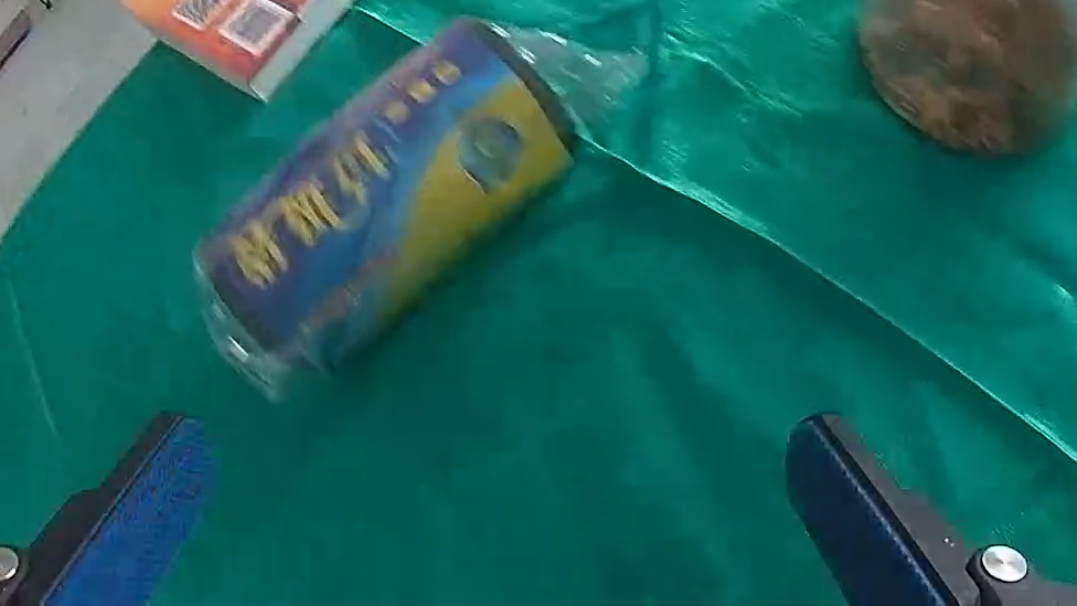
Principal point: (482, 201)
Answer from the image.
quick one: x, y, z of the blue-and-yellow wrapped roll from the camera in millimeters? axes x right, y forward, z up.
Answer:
(-28, 177, 2)
